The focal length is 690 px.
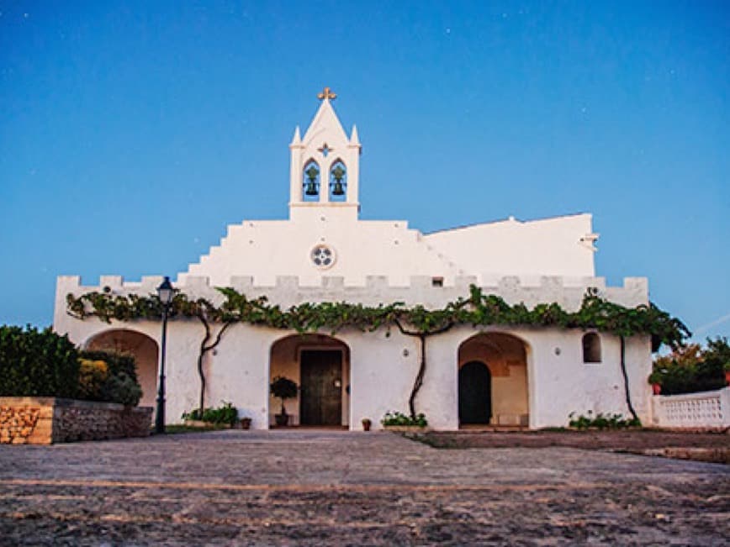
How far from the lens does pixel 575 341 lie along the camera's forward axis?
18266mm

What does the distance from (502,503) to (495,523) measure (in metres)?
0.41

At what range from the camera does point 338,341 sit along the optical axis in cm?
2044

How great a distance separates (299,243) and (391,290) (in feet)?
16.5

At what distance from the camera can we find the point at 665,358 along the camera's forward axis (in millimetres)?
31094

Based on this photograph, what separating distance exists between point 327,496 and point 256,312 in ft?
50.3

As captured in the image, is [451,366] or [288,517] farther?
[451,366]

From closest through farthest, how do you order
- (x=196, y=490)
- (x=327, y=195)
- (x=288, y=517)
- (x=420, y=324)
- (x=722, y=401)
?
(x=288, y=517), (x=196, y=490), (x=722, y=401), (x=420, y=324), (x=327, y=195)

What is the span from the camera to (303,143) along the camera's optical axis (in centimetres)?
2314

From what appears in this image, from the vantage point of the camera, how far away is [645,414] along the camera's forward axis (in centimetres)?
1791

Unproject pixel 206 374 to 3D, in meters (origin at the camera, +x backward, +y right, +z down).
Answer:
(-17.92, -4.13, 2.63)

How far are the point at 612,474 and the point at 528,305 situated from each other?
1522 centimetres

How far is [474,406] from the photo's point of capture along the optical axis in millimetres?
20922

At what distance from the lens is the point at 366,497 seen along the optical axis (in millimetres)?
2705

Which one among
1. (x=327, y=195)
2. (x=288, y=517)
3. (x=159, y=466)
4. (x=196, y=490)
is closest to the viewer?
(x=288, y=517)

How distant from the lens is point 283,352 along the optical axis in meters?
20.5

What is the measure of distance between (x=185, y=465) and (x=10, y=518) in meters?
2.19

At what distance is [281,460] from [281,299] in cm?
1346

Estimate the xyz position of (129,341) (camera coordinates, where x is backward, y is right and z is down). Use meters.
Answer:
(-19.92, -6.80, 1.97)

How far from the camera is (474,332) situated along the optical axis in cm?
1811

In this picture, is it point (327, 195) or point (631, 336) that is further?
point (327, 195)

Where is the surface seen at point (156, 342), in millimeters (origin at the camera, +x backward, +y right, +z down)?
(-18219, -5511, 1826)

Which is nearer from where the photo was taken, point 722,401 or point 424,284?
point 722,401
